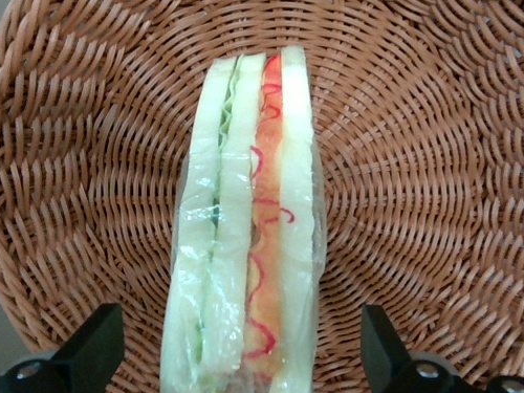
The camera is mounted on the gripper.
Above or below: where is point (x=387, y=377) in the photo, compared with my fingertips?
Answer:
below
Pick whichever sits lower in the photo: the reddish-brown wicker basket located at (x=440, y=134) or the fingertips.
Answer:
the fingertips
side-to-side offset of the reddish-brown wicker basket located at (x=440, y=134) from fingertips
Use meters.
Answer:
right: 0.100 meters
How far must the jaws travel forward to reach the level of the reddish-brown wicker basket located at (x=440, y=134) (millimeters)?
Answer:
~62 millimeters
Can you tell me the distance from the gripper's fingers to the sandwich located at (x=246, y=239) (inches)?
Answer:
~1.6 inches
